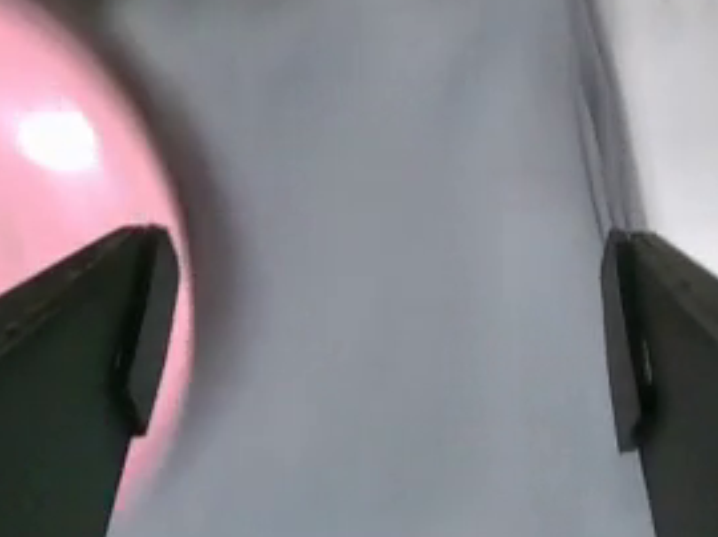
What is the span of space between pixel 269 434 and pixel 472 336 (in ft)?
0.260

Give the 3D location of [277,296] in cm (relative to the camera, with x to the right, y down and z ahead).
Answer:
(-2.6, 0.8, 34.4)

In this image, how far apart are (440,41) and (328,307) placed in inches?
3.68

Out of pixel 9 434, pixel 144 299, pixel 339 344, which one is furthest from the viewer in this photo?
pixel 339 344

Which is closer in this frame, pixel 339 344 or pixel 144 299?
pixel 144 299

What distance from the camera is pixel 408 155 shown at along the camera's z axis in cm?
31.5

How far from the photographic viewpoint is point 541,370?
327 mm

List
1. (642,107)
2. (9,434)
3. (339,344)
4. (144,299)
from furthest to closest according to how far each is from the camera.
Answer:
1. (339,344)
2. (642,107)
3. (144,299)
4. (9,434)

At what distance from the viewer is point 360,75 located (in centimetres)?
31.1

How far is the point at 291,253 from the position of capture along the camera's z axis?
1.107 feet

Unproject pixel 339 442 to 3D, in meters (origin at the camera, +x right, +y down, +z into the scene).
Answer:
(-0.006, 0.056, 0.355)

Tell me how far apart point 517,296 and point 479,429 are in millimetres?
47

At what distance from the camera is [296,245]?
33.6 cm

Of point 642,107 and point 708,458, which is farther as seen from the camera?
point 642,107

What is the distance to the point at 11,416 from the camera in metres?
0.106

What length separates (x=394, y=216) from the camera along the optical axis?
323 millimetres

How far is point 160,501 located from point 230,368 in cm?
5.9

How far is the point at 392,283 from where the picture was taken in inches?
13.03

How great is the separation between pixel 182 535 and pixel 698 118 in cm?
22.7

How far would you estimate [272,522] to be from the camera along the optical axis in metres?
0.371

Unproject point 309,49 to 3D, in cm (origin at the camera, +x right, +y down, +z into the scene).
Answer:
(-1.5, -6.7, 31.3)

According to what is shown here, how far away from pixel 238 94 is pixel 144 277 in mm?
182

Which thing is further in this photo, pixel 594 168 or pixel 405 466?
pixel 405 466
